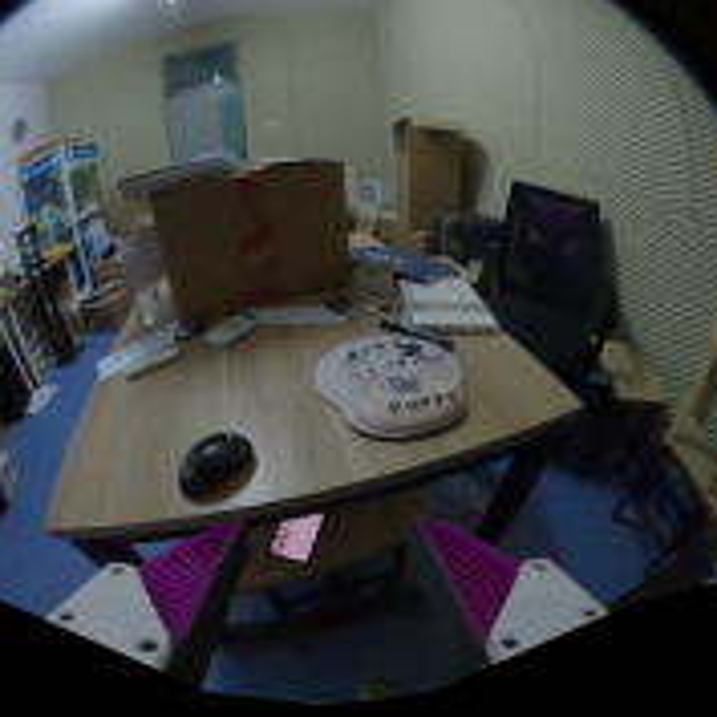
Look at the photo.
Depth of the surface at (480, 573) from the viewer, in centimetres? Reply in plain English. Looks like 10 cm.
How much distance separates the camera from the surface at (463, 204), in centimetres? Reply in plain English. Roughly 247 cm from the viewpoint.
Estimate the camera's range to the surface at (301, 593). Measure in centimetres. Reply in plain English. 85 cm or so.
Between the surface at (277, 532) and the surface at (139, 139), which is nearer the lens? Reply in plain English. The surface at (277, 532).
